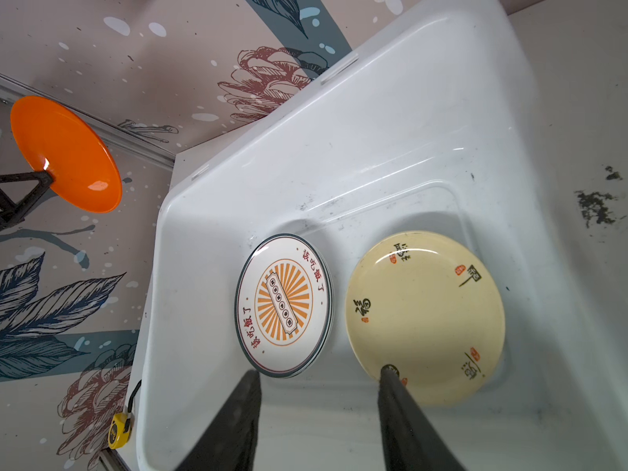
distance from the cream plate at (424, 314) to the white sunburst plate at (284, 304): 18.9 cm.
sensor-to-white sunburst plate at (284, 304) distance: 37.6 cm.
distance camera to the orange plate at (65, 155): 37.2 cm.
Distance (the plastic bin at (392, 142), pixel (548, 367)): 23.2 cm.
